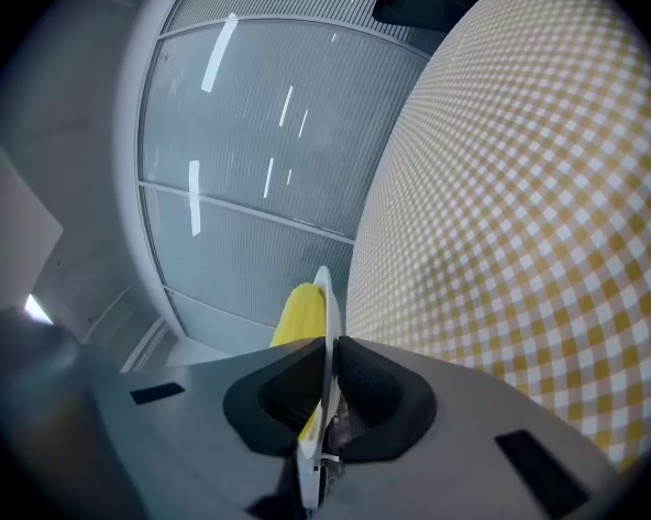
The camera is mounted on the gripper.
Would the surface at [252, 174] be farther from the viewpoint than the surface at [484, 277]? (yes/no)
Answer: Yes.
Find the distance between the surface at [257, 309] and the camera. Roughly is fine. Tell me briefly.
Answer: 55 inches or so.
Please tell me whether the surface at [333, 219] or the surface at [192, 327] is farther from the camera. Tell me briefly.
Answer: Farther: the surface at [192, 327]
